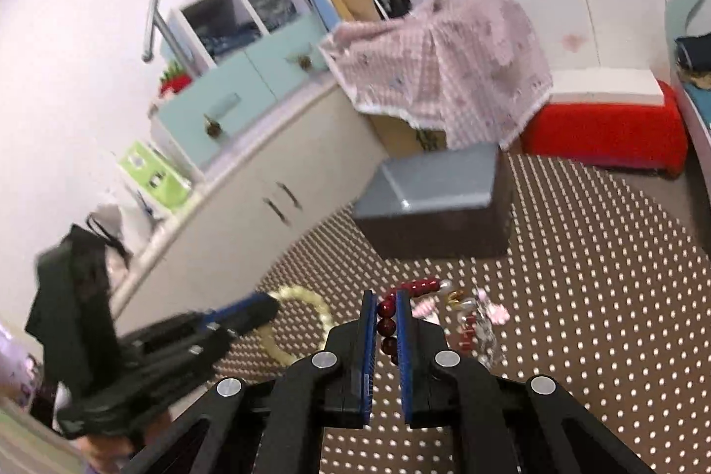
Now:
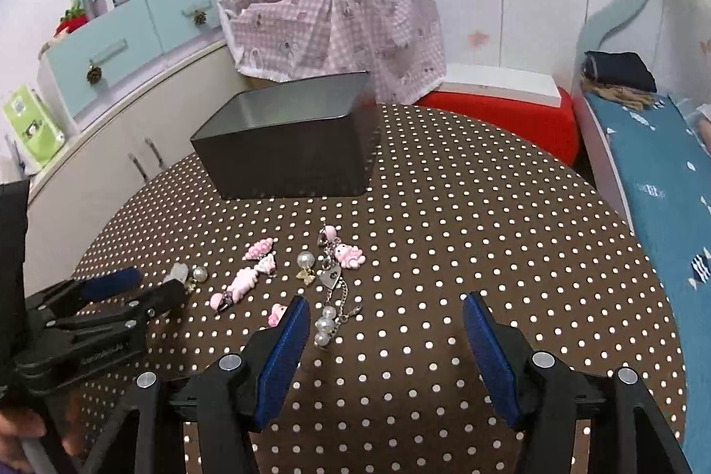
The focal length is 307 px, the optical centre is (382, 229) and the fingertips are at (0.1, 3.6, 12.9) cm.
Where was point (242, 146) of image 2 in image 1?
[399, 223]
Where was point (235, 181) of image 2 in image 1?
[393, 247]
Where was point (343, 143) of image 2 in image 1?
[486, 221]
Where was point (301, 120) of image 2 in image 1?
[450, 207]
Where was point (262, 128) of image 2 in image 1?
[417, 213]
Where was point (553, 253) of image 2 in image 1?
[661, 315]
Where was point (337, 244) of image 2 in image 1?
[487, 304]
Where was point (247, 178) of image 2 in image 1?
[404, 245]
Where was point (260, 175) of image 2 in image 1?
[415, 243]
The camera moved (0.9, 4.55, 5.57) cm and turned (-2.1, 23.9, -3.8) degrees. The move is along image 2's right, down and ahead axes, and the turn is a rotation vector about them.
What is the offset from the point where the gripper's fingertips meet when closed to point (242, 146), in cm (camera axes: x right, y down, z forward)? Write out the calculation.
Match in image 1: (399, 223)
Lens distortion: too large to triangulate
Depth ~ 21.0 cm
Right of the camera ~ -10.7 cm
Down from the camera ~ -6.3 cm
Offset = (right, down, depth) - fingertips = (-10.7, -6.3, 21.0) - (0.1, 3.6, 12.9) = (-10.8, -9.9, 8.1) cm
Would closing now pinch that exact spot? no
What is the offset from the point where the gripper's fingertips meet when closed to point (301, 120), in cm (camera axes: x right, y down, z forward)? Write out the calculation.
Match in image 1: (450, 207)
Lens distortion: too large to triangulate
Depth ~ 19.0 cm
Right of the camera ~ -5.4 cm
Down from the camera ~ -7.3 cm
Offset = (right, down, depth) - fingertips = (-5.4, -7.3, 19.0) - (0.1, 3.6, 12.9) = (-5.5, -10.9, 6.1) cm
Would closing now pinch that exact spot? no
